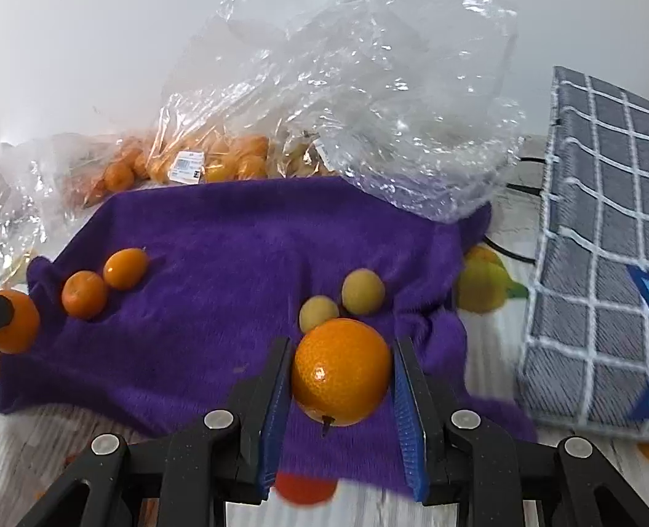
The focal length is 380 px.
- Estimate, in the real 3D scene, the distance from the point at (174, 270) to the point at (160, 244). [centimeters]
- Somewhere around 4.8 cm.
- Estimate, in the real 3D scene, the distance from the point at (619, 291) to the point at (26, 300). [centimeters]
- Somewhere around 37.9 cm.
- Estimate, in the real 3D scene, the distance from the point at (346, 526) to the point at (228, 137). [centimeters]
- Somewhere around 38.4 cm.
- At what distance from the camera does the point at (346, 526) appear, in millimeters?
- 148 mm or so.
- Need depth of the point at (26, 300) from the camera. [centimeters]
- Maybe 18.6 cm.
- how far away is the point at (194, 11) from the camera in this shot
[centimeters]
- It's 38.4 cm away.
